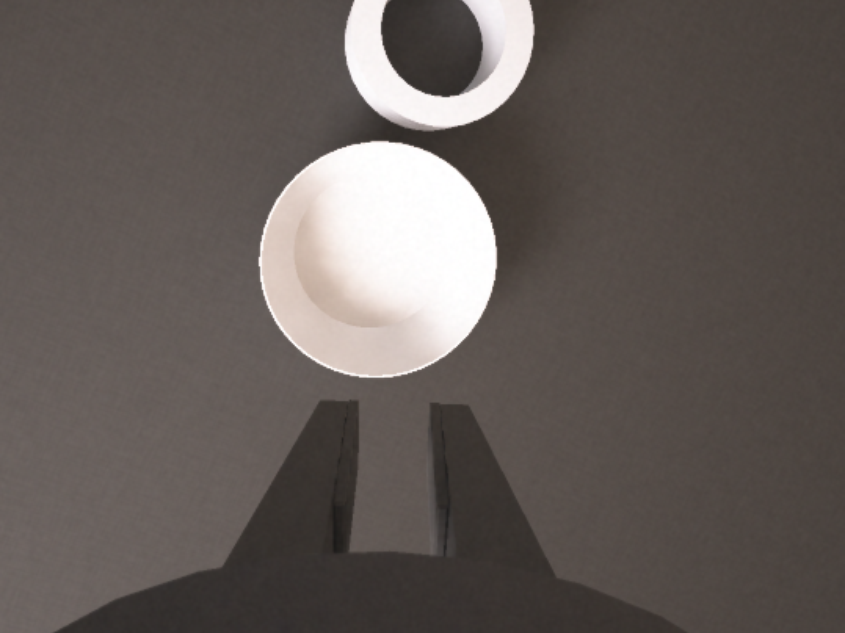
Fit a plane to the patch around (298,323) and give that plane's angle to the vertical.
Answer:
21 deg
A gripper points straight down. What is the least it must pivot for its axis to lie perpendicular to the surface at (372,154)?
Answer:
70 deg
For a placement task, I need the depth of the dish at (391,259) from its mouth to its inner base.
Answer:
0.047 m
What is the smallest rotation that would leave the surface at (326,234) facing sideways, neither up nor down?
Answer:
90 deg
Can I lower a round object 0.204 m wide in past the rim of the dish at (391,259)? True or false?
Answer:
false
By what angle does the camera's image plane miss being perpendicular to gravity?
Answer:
18 deg
